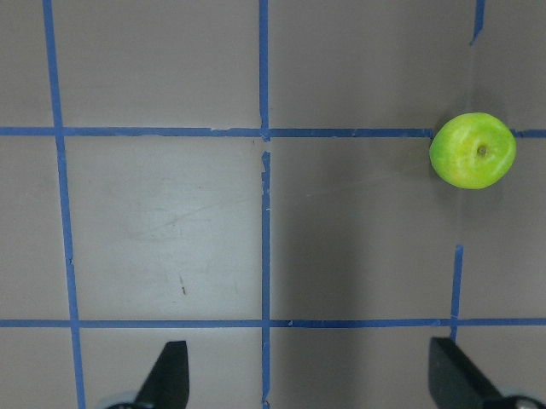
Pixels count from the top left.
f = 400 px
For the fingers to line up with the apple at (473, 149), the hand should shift 7 inches right.
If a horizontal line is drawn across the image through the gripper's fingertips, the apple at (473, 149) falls above it.
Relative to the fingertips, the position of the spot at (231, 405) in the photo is lower.
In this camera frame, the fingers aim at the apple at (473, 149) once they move up.
